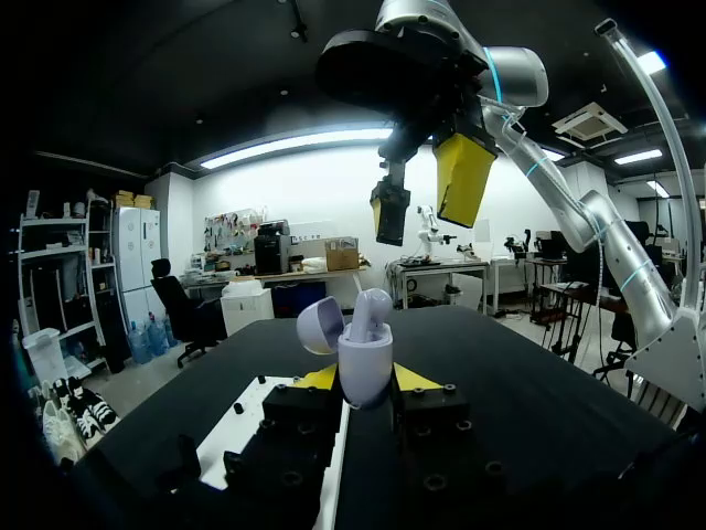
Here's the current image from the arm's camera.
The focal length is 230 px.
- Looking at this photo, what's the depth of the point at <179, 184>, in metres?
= 2.6
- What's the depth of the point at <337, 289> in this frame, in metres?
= 3.1
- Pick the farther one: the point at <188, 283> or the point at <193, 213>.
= point at <193, 213>
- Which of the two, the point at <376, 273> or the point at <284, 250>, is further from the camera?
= point at <376, 273>
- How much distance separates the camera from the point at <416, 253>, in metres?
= 3.1
